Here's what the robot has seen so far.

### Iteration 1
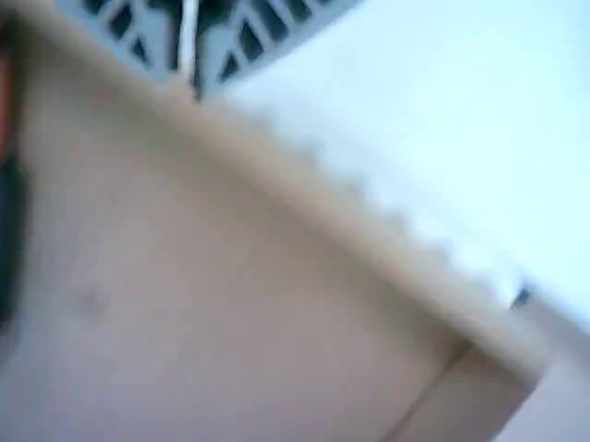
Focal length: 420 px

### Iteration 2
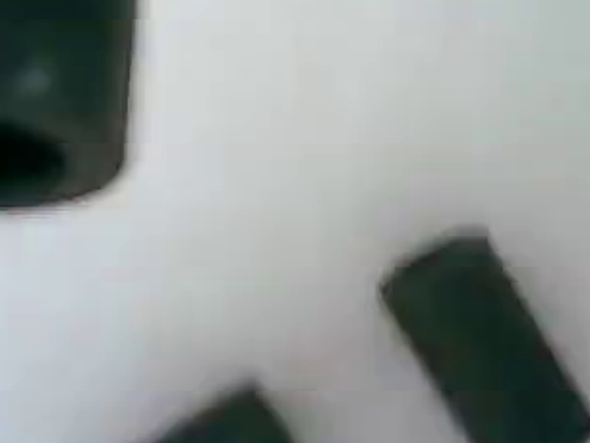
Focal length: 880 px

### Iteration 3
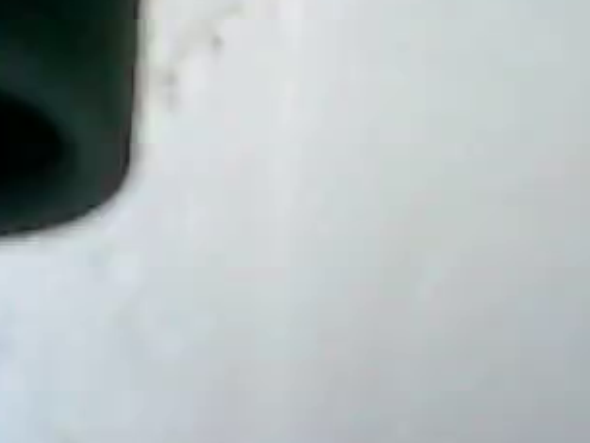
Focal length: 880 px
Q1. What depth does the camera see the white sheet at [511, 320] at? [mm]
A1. 246 mm, roughly.

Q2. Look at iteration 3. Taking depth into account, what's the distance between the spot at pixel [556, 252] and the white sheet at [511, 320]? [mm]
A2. 23 mm

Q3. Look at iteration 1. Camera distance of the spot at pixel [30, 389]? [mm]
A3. The camera is 233 mm from the spot at pixel [30, 389].

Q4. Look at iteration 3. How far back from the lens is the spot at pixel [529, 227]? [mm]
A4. It's roughly 245 mm from the lens.

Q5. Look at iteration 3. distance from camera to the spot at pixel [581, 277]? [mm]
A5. About 247 mm from the camera.

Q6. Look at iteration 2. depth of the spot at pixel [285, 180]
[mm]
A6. The spot at pixel [285, 180] sits about 292 mm away.

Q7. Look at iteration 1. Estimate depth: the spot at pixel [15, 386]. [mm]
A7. Approximately 233 mm.

